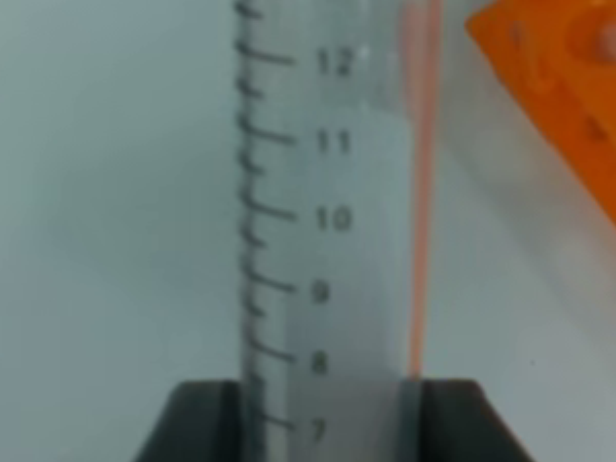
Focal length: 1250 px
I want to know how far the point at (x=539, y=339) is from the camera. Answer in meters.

0.328

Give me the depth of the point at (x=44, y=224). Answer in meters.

0.366

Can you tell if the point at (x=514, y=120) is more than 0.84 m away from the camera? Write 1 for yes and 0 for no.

0

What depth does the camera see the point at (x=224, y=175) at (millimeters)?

359

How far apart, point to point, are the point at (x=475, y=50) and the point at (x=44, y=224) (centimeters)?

13.5

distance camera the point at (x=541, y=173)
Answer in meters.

0.342

